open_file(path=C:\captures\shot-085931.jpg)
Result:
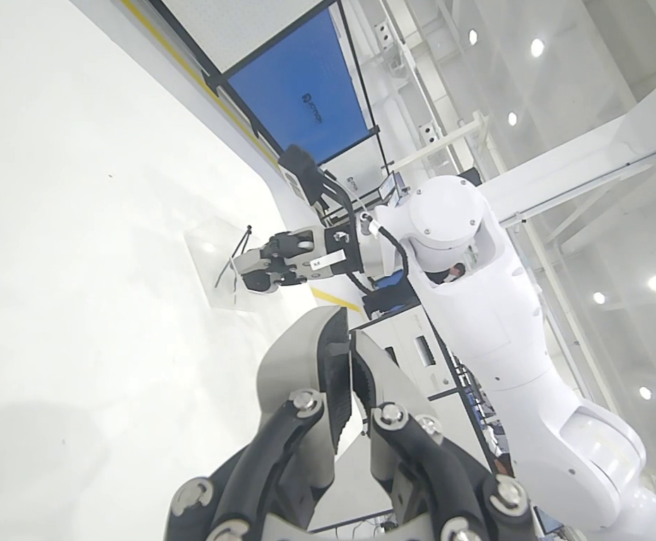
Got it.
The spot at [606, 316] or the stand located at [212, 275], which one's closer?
The stand located at [212, 275] is in front.
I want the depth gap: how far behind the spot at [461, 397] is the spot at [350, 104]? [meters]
About 1.808 meters further away.
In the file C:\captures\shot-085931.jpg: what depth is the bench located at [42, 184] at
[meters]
Approximately 0.247 meters.
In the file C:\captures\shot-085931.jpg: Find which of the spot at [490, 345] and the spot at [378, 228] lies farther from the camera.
That would be the spot at [378, 228].
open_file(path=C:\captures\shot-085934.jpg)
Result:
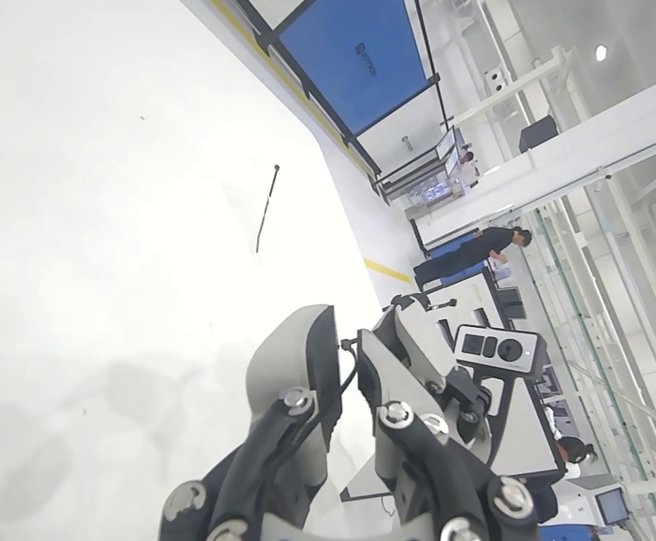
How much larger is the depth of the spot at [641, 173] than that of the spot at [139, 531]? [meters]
3.373 meters farther.
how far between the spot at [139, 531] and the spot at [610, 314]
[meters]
Roughly 5.369 meters.
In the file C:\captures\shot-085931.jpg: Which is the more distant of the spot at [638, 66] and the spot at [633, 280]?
The spot at [633, 280] is further away.
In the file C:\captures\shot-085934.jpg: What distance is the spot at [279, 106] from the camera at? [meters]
I'd say 0.569 meters.
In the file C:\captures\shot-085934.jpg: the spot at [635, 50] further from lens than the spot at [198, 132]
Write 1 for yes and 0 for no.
1
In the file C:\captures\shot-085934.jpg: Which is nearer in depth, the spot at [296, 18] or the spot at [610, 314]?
That's the spot at [296, 18].
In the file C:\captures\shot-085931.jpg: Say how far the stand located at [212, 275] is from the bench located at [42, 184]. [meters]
Roughly 0.170 meters in a straight line.
